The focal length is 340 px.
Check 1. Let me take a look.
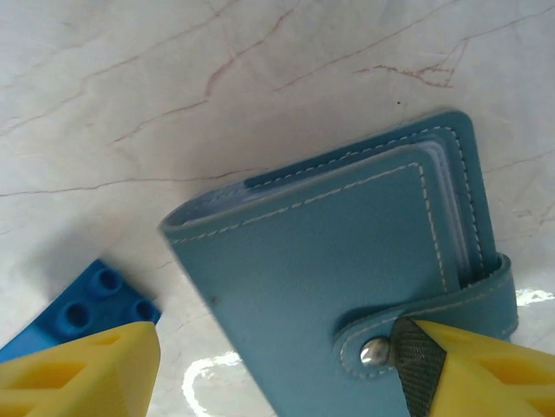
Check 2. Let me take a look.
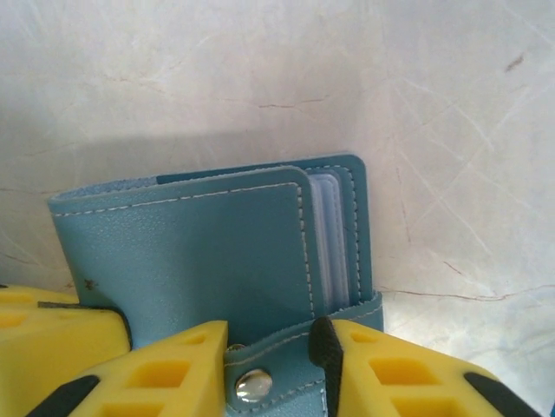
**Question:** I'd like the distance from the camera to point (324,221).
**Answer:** 8.5 cm.

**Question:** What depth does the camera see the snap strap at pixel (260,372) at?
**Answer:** 8.1 cm.

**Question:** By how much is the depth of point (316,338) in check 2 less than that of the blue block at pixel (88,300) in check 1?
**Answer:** 2.2 cm.

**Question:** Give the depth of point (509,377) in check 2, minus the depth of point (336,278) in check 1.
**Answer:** 2.6 cm.

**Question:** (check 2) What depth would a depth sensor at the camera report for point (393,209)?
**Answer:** 9.6 cm.

